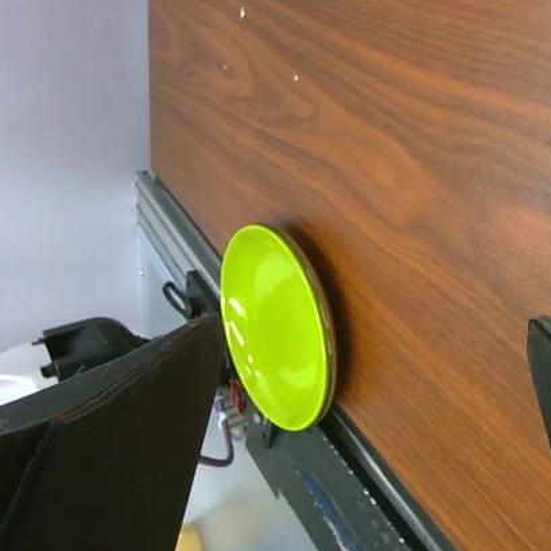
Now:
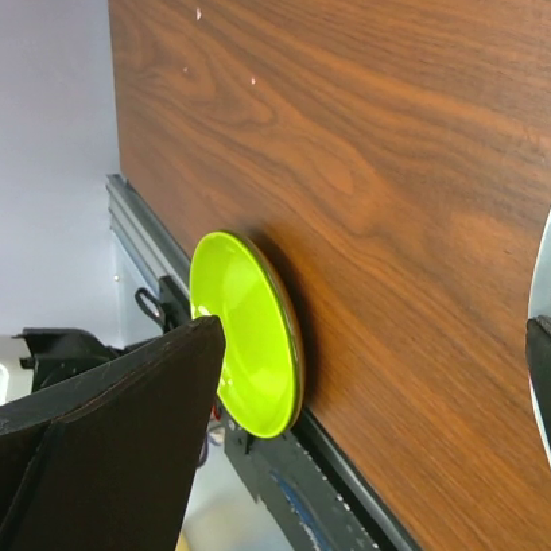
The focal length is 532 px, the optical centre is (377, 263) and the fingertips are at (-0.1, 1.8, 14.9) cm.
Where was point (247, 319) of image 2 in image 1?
[276, 313]
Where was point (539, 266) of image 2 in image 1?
out of view
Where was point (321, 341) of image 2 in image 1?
[354, 335]
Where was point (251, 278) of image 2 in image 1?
[284, 271]
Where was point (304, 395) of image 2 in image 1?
[335, 388]
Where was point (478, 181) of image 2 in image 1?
[528, 174]
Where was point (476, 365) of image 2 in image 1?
[517, 357]
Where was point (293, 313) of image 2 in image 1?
[328, 306]
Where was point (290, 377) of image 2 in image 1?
[322, 370]
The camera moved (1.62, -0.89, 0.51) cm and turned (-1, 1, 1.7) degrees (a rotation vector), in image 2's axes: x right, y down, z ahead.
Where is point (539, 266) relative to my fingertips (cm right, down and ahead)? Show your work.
Same point in image 1: out of view, so can't triangulate
Depth ≈ 14.2 cm
Right of the camera = (x - centre x) * depth / focal length = (539 - 377) * 14.2 / 532 = 4.3 cm
Down from the camera = (y - centre y) * depth / focal length = (266 - 263) * 14.2 / 532 = 0.1 cm
From the fingertips = (right, down, depth) - fingertips = (4.3, 0.1, 14.2) - (-0.1, 1.8, 14.9) = (4.4, -1.7, -0.7) cm
Between the fingers? maybe
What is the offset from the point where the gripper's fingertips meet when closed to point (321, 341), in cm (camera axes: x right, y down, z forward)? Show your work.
Same point in image 1: (354, 335)
Lens distortion: small
With the camera's turn undone = (354, 335) rotated by (1, -1, -1.7) degrees = (347, 326)
Disparity in x = 347 - 321 = 26 px
Pixels from centre = 347 - 377 = -30 px
Depth = (focal length * move right - pixels from centre * move ahead) / disparity = (532 * 1.62 - (-30) * 0.51) / 26 = (861.84 - (-15.3)) / 26 = 877.14 / 26 = 33.7 cm
Right of the camera = (x - centre x) * depth / focal length = (321 - 377) * 33.7 / 532 = -3.5 cm
Down from the camera = (y - centre y) * depth / focal length = (341 - 263) * 33.7 / 532 = 4.9 cm
From the fingertips = (right, down, depth) - fingertips = (-3.5, 4.9, 33.7) - (-0.1, 1.8, 14.9) = (-3.4, 3.1, 18.8) cm
Between the fingers? no
